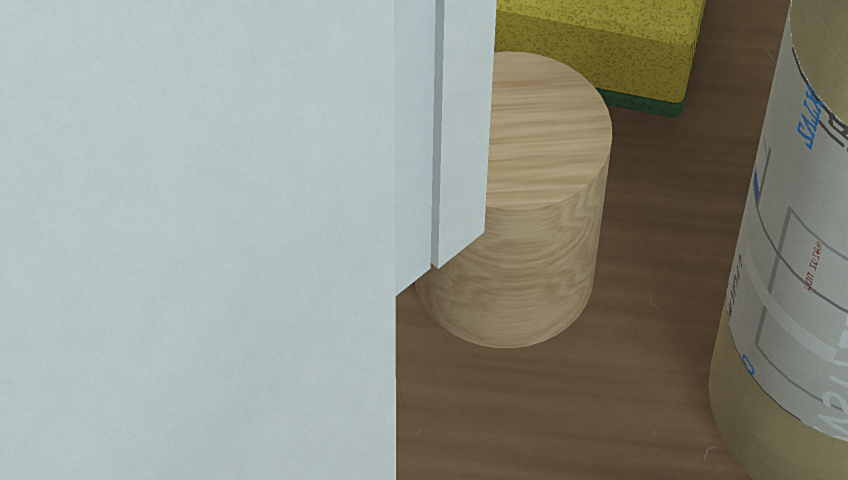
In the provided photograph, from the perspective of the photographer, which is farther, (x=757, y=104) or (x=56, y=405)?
(x=757, y=104)

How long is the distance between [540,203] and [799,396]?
77 mm

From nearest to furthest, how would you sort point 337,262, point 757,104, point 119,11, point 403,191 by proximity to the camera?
point 119,11 < point 337,262 < point 403,191 < point 757,104

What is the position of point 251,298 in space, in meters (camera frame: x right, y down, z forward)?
(-0.024, 0.008, 0.314)

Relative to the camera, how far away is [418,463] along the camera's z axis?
578 millimetres

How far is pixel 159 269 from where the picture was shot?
0.290 metres

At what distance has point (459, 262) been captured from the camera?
570mm

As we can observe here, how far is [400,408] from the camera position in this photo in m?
0.587

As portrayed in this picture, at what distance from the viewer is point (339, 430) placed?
366 mm

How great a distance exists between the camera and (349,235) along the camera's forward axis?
0.324 metres

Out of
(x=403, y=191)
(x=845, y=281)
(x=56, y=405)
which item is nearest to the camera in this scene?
(x=56, y=405)

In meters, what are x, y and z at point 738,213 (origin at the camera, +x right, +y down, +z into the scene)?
(0.087, -0.007, 0.623)

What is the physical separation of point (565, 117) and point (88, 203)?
0.995ft

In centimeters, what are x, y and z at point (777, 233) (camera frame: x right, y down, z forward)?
(7.9, -0.1, 50.1)

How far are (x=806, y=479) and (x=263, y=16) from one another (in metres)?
0.323

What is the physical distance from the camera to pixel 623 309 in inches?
23.82

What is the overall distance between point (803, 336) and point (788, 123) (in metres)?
0.061

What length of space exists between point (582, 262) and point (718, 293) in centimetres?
4.9

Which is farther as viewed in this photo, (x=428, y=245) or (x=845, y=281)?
(x=845, y=281)

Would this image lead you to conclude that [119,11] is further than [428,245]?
No

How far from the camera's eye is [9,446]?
0.954ft

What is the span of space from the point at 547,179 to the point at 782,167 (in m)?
0.079

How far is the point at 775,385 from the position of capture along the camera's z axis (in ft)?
1.766
